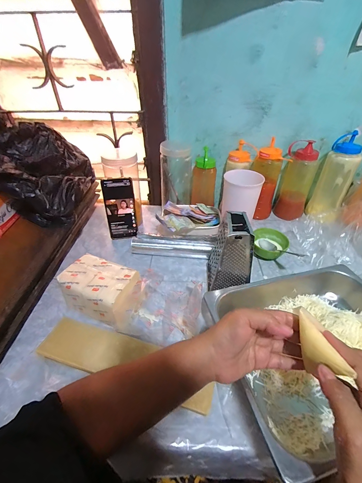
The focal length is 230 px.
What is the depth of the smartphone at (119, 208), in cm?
60.0
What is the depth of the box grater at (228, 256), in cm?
46.3
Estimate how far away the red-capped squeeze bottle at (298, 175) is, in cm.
68.7
